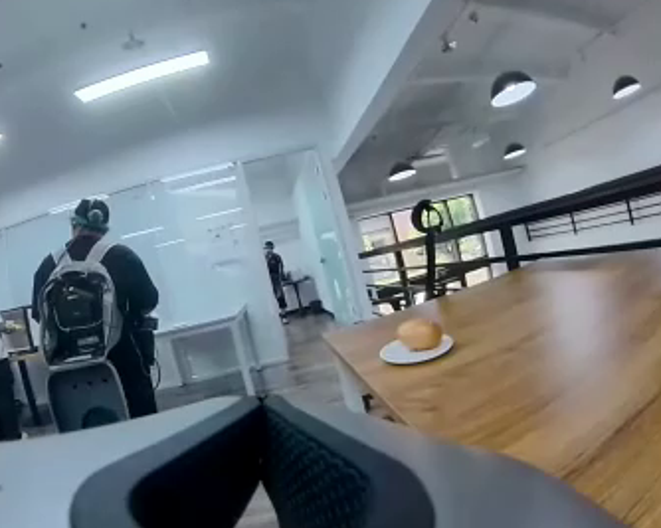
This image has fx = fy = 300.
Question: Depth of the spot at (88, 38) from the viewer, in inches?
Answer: It's 70.9 inches away.

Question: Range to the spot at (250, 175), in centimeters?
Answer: Depth: 379.2 centimeters.

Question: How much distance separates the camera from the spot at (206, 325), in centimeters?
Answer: Roughly 210.7 centimeters from the viewpoint.

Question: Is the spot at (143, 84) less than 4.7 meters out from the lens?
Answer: Yes

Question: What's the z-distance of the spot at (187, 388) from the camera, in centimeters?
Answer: 281.8 centimeters.

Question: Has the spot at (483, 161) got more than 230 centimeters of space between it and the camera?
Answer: Yes

